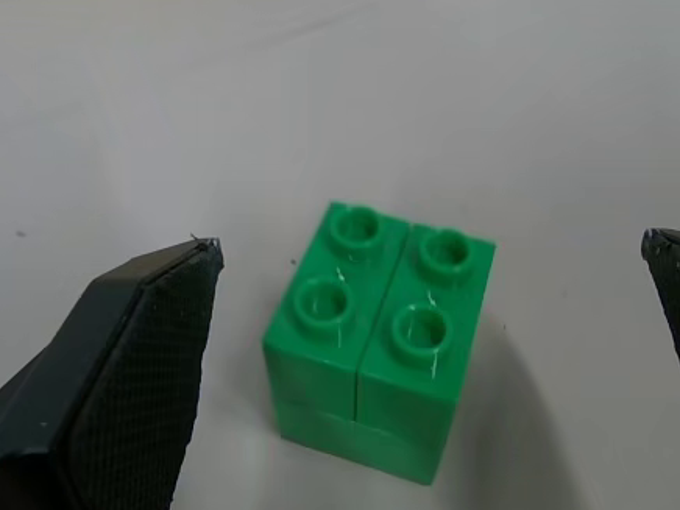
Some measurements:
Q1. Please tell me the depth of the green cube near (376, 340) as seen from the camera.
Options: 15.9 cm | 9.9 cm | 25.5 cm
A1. 9.9 cm

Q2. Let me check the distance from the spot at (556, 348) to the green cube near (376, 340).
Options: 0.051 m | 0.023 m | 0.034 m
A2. 0.051 m

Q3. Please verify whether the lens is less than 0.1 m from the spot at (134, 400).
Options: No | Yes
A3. Yes

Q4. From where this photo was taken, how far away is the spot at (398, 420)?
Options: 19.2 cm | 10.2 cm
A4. 10.2 cm

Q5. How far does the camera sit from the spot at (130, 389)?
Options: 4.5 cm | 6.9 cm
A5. 6.9 cm

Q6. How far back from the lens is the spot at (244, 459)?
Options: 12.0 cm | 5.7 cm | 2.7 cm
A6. 12.0 cm

